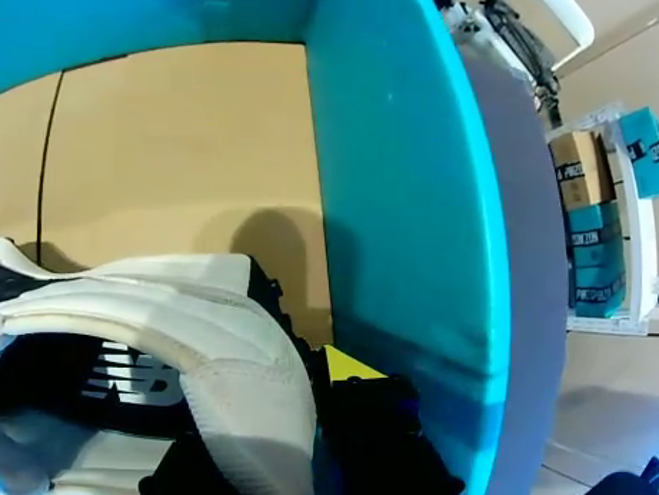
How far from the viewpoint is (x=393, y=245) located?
0.12 m

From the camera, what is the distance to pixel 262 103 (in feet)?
0.63

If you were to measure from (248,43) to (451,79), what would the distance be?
7.44 inches

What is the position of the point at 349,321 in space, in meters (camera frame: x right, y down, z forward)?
(0.012, 0.043, 0.171)

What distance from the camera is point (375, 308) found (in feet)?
0.46

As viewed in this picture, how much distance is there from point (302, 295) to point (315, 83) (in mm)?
146

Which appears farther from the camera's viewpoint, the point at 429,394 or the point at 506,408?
the point at 506,408

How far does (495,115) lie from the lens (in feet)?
0.89

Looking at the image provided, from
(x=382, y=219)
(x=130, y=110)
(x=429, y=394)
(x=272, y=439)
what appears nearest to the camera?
(x=272, y=439)

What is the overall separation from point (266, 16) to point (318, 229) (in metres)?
0.16

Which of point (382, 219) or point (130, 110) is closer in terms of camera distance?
point (382, 219)

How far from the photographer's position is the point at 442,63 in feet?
0.24

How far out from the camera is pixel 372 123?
124 millimetres

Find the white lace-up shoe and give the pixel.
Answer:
[110,316]

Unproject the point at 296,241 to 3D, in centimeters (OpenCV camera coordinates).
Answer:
(-2.1, -0.4, 19.3)

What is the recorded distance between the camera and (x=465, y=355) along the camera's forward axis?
0.08 m

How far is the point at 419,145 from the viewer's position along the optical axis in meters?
0.10

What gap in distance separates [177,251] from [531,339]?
0.34m
